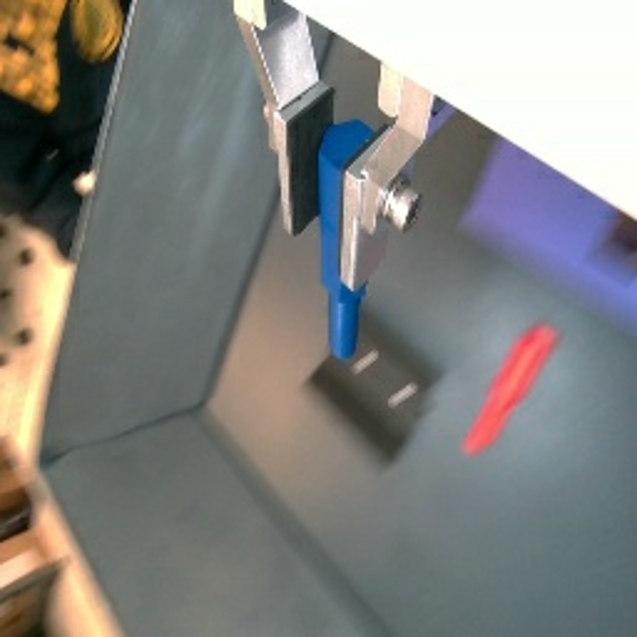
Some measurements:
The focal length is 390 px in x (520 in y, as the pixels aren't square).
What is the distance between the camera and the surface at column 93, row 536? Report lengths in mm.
503 mm
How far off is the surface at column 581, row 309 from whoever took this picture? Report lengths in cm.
34.9 cm
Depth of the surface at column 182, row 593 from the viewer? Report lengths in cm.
47.0 cm
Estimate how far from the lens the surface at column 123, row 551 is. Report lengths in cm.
49.4 cm
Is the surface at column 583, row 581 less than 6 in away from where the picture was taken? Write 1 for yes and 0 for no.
0
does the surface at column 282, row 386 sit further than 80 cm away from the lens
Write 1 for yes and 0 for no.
0
